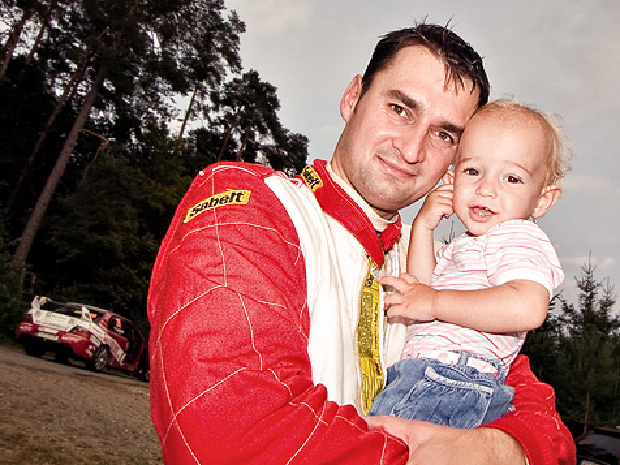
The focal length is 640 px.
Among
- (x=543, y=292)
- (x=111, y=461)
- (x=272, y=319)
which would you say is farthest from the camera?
(x=111, y=461)

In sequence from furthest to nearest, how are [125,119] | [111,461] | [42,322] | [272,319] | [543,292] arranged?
[125,119] > [42,322] > [111,461] > [543,292] > [272,319]

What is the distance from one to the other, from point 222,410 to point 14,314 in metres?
24.3

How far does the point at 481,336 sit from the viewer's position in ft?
6.42

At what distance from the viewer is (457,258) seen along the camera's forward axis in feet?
7.49

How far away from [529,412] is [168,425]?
1.04m

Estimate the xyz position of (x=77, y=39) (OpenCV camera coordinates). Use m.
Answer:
(-9.76, -8.29, 29.14)

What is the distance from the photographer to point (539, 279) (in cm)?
202

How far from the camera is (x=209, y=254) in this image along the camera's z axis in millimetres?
1351

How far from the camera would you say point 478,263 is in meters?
2.17

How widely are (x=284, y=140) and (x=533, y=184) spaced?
121 ft

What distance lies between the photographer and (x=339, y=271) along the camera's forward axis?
1.70m

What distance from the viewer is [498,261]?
2.11 meters

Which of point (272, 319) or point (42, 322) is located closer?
point (272, 319)

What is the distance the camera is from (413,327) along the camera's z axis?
2.11m

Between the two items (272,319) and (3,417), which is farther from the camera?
(3,417)

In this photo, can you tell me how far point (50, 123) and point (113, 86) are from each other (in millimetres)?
4764

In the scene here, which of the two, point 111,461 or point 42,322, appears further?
point 42,322

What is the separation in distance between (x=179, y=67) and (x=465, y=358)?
2689 centimetres

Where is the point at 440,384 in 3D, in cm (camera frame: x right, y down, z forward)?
(39, 44, 182)

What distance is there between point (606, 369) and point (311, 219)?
19201 mm

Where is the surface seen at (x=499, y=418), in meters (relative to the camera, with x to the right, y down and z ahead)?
(0.52, 0.51, 1.68)

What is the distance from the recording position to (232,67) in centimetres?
2932
